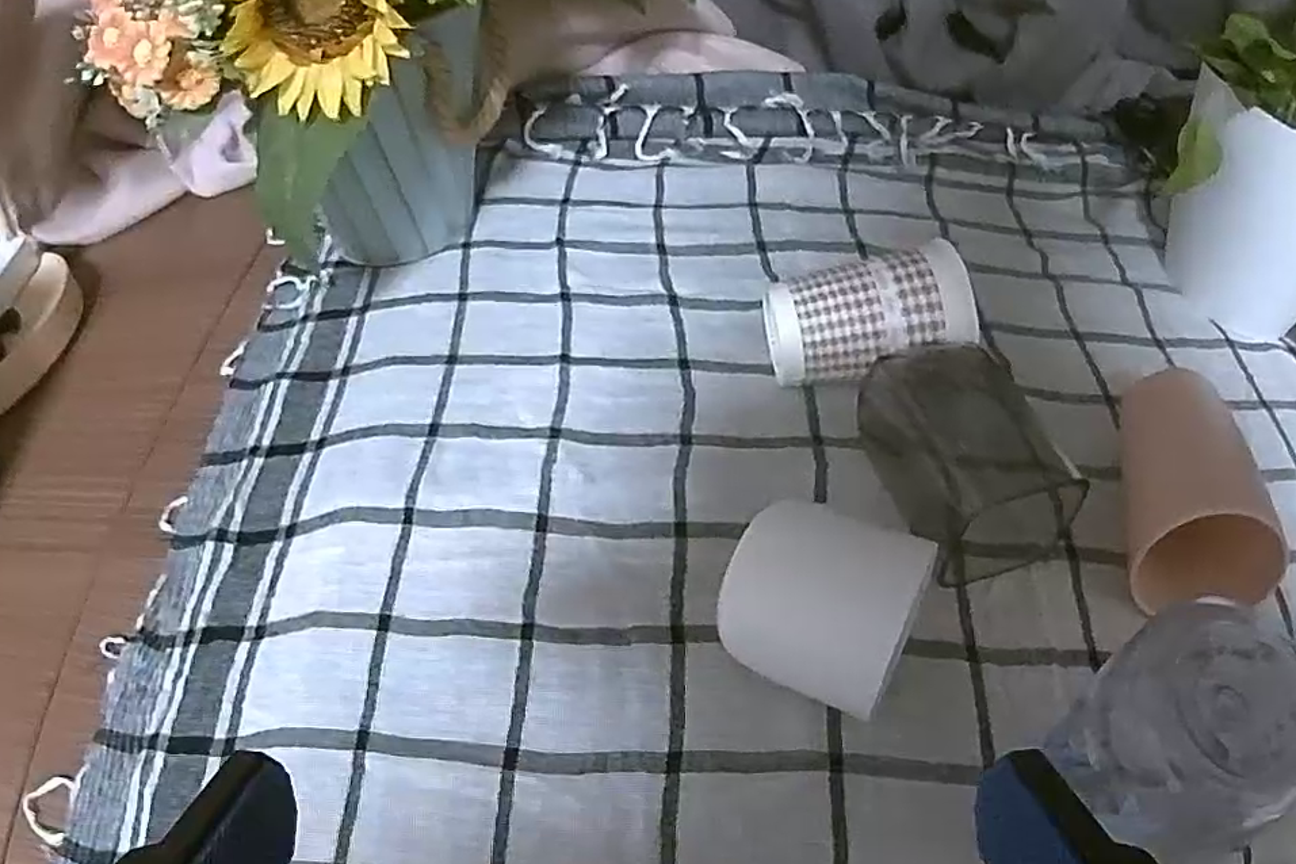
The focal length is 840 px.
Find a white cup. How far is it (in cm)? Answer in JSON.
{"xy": [821, 595], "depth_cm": 26.9}
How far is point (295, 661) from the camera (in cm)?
32.6
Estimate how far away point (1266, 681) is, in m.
0.172
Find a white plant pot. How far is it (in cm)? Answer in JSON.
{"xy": [1265, 234], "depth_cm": 37.1}
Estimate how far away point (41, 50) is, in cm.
46.9
